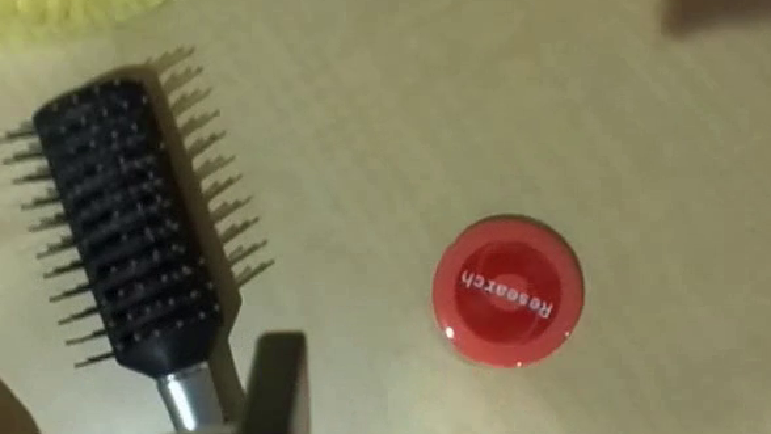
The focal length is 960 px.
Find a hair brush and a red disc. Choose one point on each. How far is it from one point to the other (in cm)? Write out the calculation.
Hair brush: at (129, 249), depth ≈ 35.5 cm
Red disc: at (508, 276), depth ≈ 35.7 cm
Offset across the image ≈ 14.0 cm
Depth offset = 35.7 - 35.5 = 0.2 cm
Distance = √(offset across the image² + depth offset²) = √(14.0² + 0.2²) = 14.0 cm
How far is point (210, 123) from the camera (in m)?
0.371
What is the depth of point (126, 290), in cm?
35.5
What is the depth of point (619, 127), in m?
0.355
